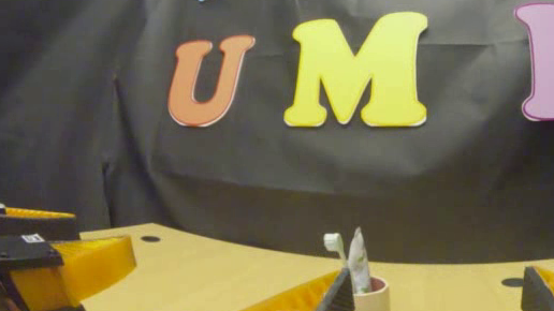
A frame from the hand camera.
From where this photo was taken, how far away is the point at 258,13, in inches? around 39.1 inches
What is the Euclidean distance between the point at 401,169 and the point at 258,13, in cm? around 69.1 centimeters
